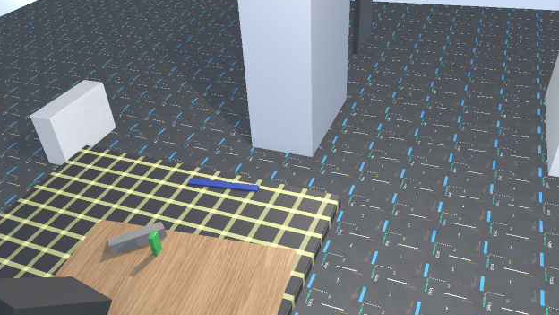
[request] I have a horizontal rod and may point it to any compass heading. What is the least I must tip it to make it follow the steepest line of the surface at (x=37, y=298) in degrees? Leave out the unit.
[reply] 43
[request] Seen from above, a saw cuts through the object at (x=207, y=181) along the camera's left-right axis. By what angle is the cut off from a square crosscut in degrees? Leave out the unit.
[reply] 75
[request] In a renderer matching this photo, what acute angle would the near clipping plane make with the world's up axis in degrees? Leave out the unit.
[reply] 34
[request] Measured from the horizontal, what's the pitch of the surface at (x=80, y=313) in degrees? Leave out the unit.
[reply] 90
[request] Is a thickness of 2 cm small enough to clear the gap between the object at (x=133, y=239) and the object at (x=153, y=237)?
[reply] yes
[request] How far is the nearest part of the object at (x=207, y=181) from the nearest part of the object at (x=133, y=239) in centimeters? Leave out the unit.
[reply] 14
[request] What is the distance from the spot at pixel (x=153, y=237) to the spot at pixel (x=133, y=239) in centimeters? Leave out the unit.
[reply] 7
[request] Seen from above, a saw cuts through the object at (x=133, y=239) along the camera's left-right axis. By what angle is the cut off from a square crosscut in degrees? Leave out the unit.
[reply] 67
